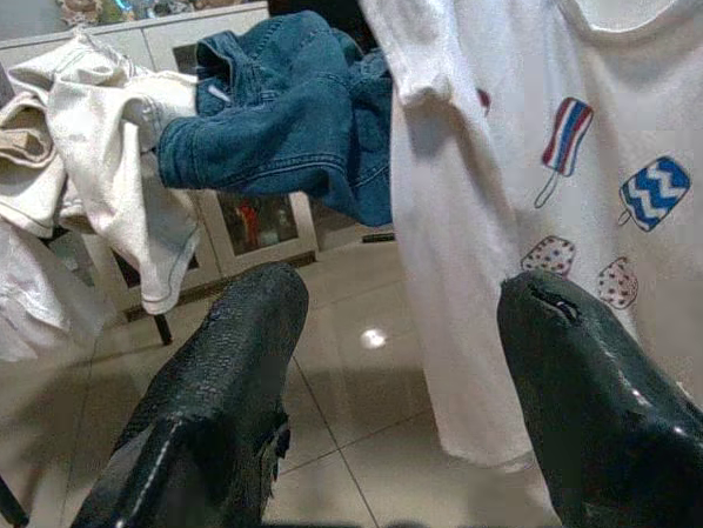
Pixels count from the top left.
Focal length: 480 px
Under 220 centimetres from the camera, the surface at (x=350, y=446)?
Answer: yes
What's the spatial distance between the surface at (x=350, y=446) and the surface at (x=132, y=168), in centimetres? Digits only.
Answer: 89.0
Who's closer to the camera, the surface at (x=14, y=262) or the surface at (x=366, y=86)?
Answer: surface at (x=366, y=86)
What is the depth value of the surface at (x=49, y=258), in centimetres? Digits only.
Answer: 57.0
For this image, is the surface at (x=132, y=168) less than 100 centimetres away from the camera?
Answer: yes
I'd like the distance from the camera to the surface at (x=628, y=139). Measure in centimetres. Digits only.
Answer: 33.9
